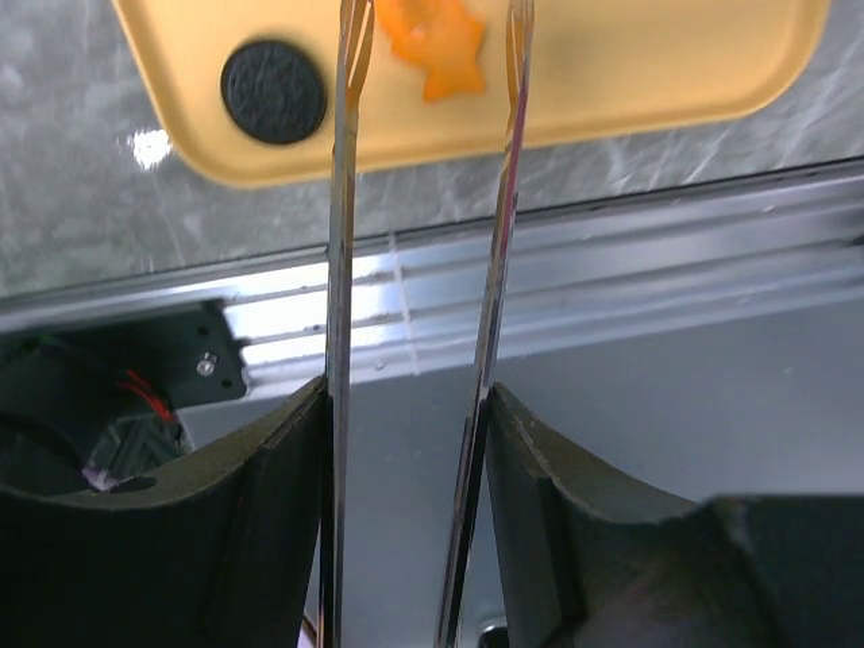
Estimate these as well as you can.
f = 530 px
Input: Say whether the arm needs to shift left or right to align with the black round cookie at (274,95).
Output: The answer is left.
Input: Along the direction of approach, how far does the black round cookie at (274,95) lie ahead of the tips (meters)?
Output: 0.146 m in the pointing direction.
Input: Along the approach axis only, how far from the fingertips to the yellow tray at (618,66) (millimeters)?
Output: I'd say 179 mm.
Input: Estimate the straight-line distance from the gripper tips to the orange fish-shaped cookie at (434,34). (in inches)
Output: It measures 6.5 in.
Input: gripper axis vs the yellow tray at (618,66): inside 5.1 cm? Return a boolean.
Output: false
